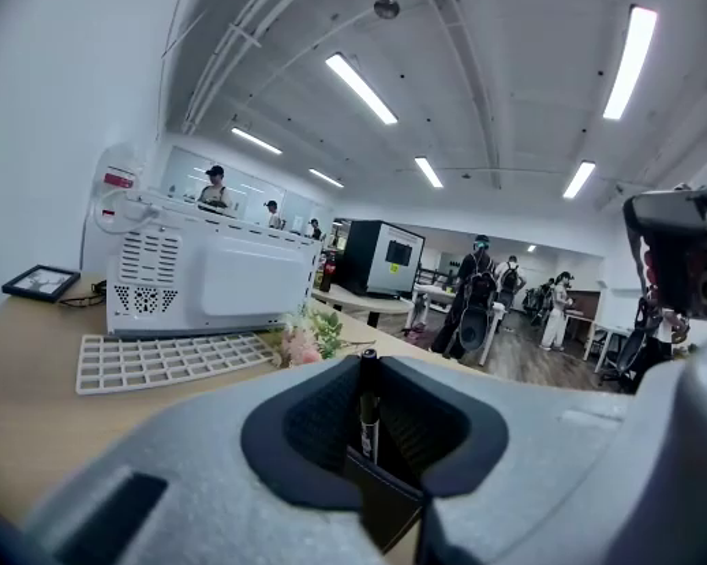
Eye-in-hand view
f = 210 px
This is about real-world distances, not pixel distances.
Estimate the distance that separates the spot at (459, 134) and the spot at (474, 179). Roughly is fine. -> About 175 cm
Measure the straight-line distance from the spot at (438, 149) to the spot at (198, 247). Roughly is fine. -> About 488 cm
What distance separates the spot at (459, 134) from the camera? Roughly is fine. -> About 296 cm
